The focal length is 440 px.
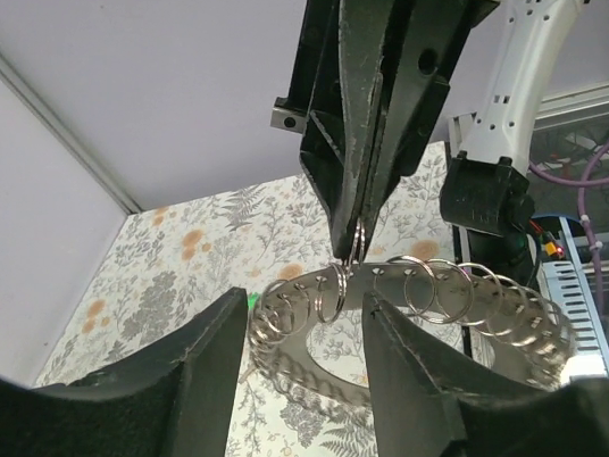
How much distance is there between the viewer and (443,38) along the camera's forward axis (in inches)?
6.62

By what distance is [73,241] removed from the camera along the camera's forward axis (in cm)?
90.0

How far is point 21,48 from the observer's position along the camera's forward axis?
2.623 feet

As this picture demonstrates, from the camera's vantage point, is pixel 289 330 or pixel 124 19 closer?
pixel 289 330

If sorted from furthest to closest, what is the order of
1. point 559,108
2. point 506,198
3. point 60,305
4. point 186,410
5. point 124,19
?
point 60,305, point 124,19, point 559,108, point 506,198, point 186,410

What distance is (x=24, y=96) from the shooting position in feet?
2.773

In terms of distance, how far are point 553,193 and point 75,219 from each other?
2.863 feet

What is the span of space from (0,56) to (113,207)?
354mm

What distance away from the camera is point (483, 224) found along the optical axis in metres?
0.453

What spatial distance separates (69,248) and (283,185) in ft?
1.487

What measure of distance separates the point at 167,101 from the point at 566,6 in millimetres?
655

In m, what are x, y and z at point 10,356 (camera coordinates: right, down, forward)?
(-0.502, 0.219, 0.745)

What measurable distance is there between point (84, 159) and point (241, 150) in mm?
347

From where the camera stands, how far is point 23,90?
2.757ft

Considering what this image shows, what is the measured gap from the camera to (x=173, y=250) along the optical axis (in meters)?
0.848

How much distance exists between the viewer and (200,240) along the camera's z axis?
0.834m

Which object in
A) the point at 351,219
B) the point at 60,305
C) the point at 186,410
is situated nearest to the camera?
the point at 186,410

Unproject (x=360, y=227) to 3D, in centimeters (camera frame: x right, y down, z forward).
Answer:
(2.0, 0.0, 16.0)

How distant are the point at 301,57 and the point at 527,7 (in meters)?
0.352

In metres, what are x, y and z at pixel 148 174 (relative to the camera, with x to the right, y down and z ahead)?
(-0.343, -0.118, 0.978)

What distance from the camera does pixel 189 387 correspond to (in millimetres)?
85

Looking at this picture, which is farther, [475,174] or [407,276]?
[475,174]
